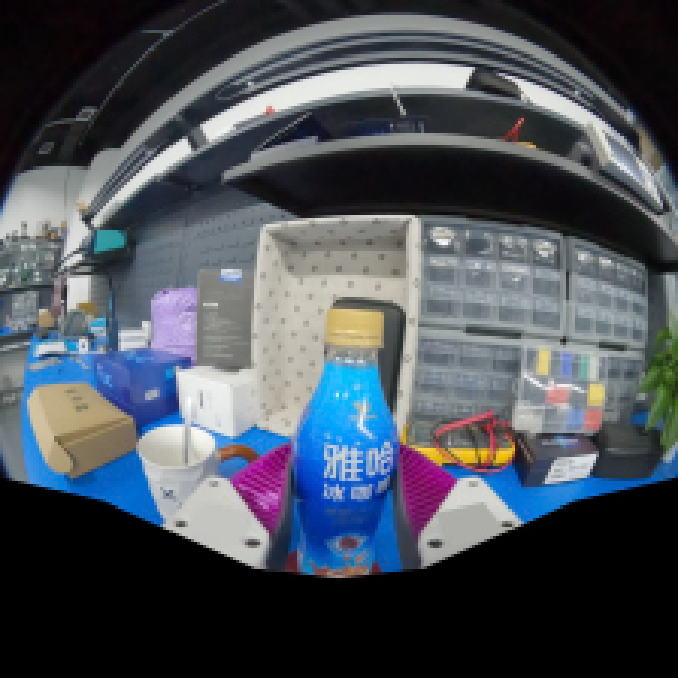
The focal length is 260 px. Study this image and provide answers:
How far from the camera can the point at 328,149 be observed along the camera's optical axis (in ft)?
1.24

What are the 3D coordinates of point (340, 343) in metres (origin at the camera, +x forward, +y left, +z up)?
(0.143, 0.000, -0.003)

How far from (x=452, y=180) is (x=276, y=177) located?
1.217 ft

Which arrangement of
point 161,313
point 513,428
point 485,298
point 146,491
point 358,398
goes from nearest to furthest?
point 358,398
point 146,491
point 513,428
point 485,298
point 161,313

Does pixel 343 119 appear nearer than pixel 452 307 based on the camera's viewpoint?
No

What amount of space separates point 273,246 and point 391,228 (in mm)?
248

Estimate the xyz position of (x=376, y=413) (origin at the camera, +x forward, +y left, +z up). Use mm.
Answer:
(129, -18, -38)

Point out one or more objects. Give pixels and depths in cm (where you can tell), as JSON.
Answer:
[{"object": "small white box", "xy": [216, 398], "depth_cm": 49.4}, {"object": "blue crate", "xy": [131, 382], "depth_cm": 42.4}, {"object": "blue bottle", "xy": [346, 455], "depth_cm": 11.9}, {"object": "blue table", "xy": [37, 461]}, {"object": "clear container", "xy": [558, 401]}, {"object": "yellowish cap", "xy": [358, 325], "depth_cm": 14.0}]

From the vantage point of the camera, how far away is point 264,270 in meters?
0.52

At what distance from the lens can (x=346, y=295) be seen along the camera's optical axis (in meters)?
0.55

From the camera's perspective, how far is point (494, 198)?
0.47 metres

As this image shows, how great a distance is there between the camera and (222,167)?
0.85 metres

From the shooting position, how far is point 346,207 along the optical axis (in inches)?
28.45

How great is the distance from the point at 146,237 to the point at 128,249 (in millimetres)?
239

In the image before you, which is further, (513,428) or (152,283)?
(152,283)

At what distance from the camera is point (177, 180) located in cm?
88.8

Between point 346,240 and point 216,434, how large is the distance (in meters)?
0.49

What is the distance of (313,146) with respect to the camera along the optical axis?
0.39m
